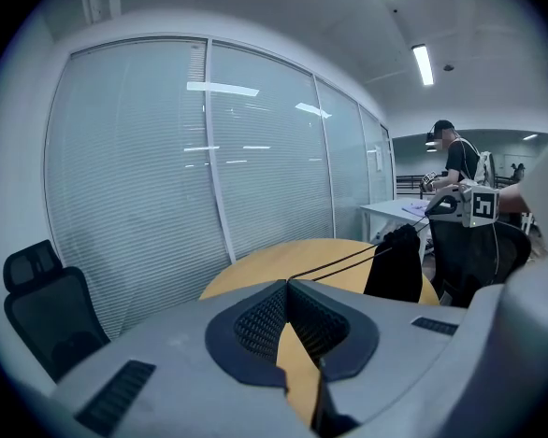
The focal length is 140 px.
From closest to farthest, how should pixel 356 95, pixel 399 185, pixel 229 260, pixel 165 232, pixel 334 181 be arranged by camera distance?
pixel 165 232
pixel 229 260
pixel 334 181
pixel 356 95
pixel 399 185

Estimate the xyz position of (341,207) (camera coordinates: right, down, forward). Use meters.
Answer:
(0.787, -0.126, 1.530)

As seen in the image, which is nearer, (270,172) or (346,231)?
(270,172)

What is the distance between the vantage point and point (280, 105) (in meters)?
0.931

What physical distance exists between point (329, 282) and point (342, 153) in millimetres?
1504

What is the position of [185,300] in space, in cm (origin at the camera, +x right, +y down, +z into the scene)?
(-56.1, 51.9, 75.9)

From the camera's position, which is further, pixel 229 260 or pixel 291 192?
pixel 291 192

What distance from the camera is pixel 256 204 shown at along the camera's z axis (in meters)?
0.949

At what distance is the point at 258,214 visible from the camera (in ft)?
3.168

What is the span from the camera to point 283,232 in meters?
1.102

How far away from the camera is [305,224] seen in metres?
1.225

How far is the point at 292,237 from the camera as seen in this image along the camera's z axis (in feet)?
3.808

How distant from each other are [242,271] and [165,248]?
450 millimetres

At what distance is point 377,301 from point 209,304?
9.5 cm

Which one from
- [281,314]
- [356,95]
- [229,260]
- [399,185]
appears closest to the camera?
[281,314]

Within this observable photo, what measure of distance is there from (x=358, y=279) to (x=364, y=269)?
83mm

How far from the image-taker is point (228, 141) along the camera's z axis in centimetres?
78.5

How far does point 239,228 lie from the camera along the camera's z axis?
2.968 ft

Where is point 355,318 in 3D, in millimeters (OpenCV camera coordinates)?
(38, 49, 54)

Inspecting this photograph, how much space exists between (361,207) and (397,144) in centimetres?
340.3

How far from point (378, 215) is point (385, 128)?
116.32 inches

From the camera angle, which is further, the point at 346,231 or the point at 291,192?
the point at 346,231

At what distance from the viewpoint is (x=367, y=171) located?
1.896 meters
